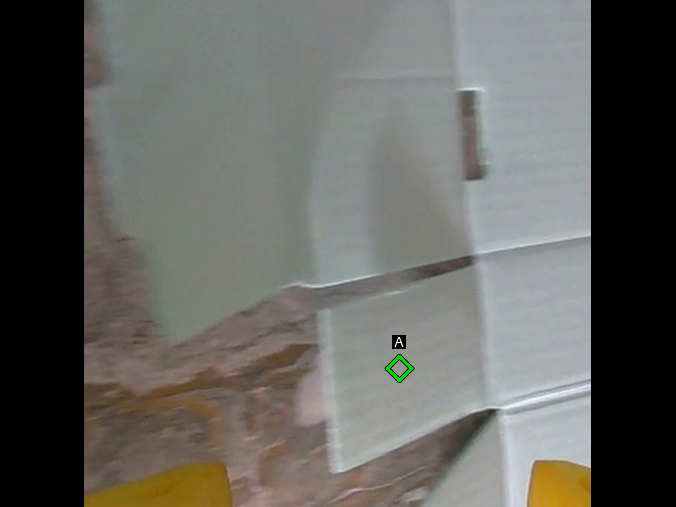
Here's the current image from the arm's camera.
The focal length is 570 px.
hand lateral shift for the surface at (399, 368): 0.2in to the right.
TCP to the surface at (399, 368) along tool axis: 1.8in.
